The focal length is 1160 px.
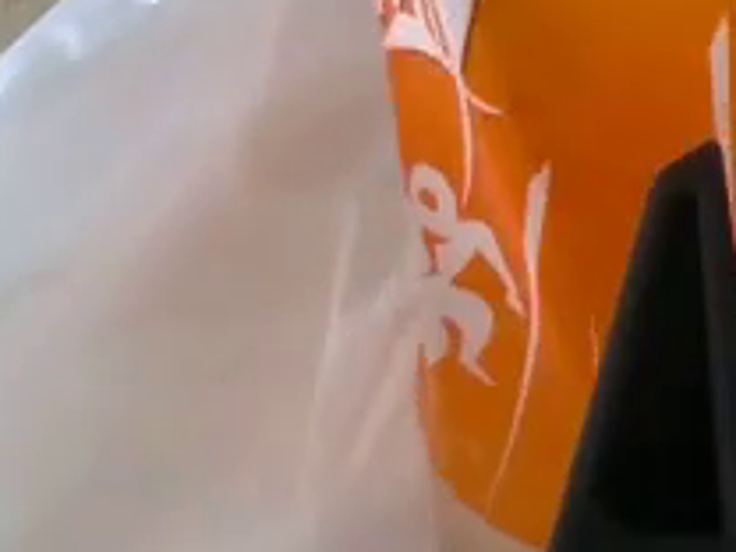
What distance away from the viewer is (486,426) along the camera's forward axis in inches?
6.67

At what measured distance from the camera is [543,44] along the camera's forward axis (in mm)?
119

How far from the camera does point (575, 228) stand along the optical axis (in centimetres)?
13.3

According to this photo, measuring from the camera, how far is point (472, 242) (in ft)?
0.486

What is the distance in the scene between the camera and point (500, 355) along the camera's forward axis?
6.19 inches
